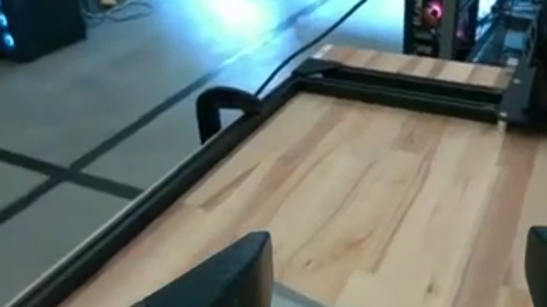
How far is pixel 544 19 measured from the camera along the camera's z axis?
63.3cm

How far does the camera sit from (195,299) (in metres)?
0.077

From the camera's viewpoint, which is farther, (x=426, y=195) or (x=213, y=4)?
(x=213, y=4)

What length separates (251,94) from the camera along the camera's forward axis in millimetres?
778

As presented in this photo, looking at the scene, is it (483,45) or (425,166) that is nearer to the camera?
(425,166)

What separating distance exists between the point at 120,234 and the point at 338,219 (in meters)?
0.226

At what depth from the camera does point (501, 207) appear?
0.578 m

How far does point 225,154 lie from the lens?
2.375 ft

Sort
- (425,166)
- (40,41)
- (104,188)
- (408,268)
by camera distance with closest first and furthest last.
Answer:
(408,268) < (425,166) < (104,188) < (40,41)

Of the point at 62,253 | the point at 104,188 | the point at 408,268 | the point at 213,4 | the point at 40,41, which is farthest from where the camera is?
the point at 213,4

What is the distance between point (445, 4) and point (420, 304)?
1878 mm

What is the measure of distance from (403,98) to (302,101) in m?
0.151

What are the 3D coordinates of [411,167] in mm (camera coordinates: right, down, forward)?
(170, 18, 661)

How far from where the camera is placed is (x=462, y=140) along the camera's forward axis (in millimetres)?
700

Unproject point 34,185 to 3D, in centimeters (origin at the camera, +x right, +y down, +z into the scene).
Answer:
(-96.9, 13.0, 241.0)

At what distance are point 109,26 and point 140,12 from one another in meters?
0.314

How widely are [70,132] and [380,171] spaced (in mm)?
2402

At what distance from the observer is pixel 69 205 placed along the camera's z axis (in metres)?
2.259

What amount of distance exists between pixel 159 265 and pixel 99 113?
251.6cm

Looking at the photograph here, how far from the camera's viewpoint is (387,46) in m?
3.256

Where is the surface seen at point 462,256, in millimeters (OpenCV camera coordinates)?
(185, 101, 520)

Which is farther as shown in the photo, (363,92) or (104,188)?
(104,188)

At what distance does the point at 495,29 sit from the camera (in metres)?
2.978
